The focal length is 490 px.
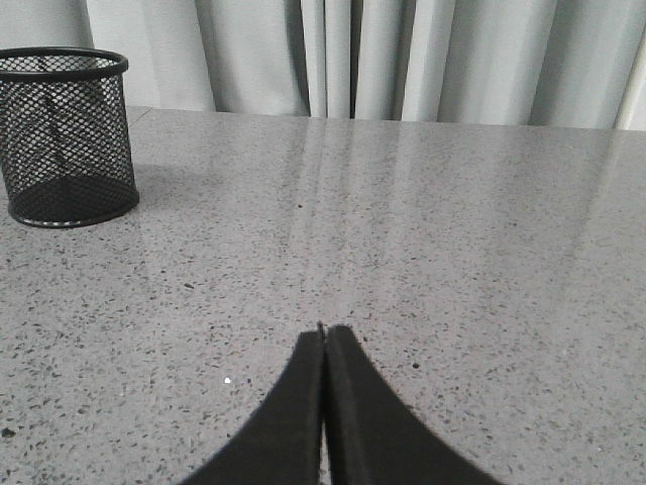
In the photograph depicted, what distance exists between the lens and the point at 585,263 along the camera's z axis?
312 millimetres

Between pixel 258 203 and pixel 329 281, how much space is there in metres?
0.11

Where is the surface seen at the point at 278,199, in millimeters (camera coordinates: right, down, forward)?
(-37, -25, 374)

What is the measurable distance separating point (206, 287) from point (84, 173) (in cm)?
11.7

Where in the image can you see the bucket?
(67, 135)

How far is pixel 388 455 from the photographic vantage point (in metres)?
0.07

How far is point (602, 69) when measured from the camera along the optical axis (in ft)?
1.90

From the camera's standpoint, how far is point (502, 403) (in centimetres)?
20.4

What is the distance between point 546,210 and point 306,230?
19.0 centimetres

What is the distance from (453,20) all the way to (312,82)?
183mm

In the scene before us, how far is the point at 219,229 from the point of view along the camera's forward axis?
0.32 metres

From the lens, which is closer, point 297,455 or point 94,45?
point 297,455

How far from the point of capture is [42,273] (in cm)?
26.9

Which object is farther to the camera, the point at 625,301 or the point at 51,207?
the point at 51,207

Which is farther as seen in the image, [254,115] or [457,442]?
[254,115]

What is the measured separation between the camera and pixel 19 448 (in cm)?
17.3

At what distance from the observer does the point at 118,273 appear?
27.3cm

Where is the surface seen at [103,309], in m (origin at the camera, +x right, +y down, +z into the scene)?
(-0.110, 0.038, 0.244)
